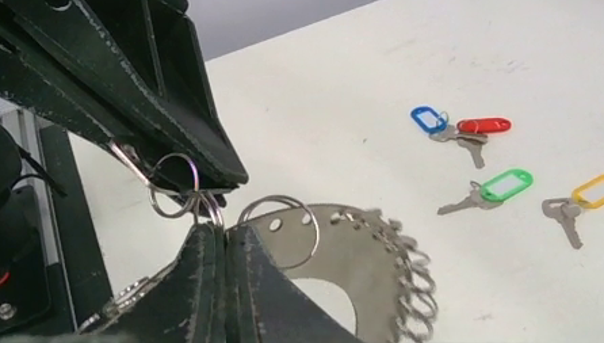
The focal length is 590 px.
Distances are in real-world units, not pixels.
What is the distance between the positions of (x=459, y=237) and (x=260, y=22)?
522 millimetres

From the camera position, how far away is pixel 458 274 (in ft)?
1.451

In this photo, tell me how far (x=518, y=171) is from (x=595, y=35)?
27.2 cm

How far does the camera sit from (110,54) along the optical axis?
175 millimetres

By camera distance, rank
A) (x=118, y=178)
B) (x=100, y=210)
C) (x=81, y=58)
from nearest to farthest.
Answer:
(x=81, y=58)
(x=100, y=210)
(x=118, y=178)

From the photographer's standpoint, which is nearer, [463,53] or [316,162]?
[316,162]

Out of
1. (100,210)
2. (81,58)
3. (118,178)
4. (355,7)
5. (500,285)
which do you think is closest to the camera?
(81,58)

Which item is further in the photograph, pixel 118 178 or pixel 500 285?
pixel 118 178

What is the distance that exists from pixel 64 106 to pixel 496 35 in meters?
0.649

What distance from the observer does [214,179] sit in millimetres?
185

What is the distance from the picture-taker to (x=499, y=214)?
0.487m

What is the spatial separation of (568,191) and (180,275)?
18.06 inches

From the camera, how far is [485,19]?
773 millimetres

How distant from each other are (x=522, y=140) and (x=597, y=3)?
315 millimetres

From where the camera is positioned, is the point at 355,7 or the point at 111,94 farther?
the point at 355,7

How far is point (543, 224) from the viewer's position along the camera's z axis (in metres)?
0.472

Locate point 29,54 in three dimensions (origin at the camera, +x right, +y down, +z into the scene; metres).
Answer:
(-0.086, -0.037, 0.174)

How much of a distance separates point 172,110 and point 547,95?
20.35 inches

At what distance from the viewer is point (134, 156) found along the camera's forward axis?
18.2 centimetres

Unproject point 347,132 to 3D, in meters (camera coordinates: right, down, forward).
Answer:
(0.045, -0.040, 0.611)

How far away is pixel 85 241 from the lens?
52.9cm

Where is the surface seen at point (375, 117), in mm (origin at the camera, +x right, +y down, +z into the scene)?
(75, -57, 625)

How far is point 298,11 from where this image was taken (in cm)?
89.6
